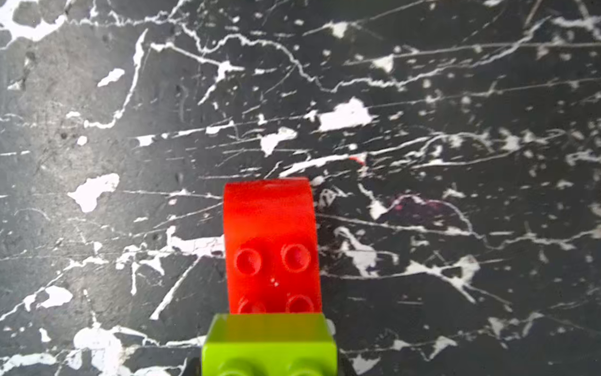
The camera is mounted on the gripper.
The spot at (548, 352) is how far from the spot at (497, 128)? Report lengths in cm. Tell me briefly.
As the crow flies, the spot at (497, 128) to the spot at (548, 352) is 8.8 cm.
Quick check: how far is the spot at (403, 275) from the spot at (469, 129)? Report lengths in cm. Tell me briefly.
A string stretched from the spot at (403, 275) to the spot at (469, 129) would measure 6.0 cm.
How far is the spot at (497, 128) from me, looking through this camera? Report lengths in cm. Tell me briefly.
Seen from the camera, the spot at (497, 128) lies at a depth of 14.8 cm.
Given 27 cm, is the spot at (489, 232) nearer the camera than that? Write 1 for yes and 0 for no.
1
